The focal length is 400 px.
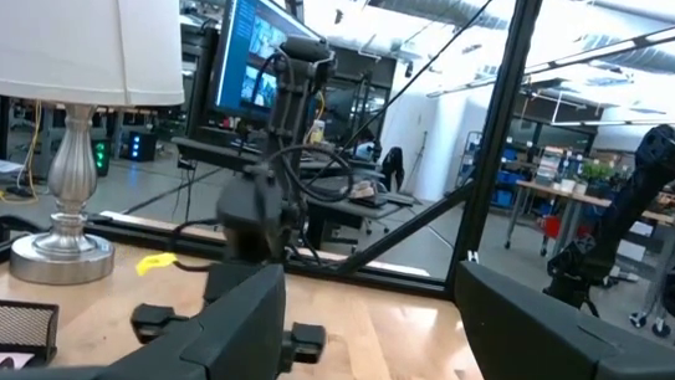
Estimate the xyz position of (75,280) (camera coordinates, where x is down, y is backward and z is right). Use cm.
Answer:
(12.1, -52.9, -35.4)

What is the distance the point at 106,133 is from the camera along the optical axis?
547.8cm

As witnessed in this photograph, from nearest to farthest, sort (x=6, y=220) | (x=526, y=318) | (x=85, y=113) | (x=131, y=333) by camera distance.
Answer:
1. (x=526, y=318)
2. (x=131, y=333)
3. (x=85, y=113)
4. (x=6, y=220)

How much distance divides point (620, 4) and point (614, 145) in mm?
1812

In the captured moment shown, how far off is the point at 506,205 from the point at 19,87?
527.1 centimetres

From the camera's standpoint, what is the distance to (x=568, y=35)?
388.1 centimetres

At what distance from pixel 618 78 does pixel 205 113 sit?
517.4 centimetres

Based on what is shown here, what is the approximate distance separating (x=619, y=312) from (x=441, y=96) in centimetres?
286.8

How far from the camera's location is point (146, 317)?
385 mm

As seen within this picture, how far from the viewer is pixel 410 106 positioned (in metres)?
4.95

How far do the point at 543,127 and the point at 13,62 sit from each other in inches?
213.08

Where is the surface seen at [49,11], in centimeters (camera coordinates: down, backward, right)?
(-18.7, -42.0, -30.2)

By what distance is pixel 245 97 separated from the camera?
1.41 meters

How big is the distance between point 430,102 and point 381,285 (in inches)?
175.55

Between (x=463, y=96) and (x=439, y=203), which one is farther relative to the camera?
(x=463, y=96)

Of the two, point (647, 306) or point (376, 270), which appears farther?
point (647, 306)

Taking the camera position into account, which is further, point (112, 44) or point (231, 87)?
point (231, 87)

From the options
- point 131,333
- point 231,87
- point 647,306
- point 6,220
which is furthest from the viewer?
point 647,306

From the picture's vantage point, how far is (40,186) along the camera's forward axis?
3667mm

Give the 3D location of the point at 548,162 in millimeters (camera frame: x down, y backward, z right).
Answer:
(-296, -4326, 2255)

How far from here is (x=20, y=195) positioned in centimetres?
342.4

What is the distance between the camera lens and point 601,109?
4.88 metres

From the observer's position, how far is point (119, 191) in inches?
156.29
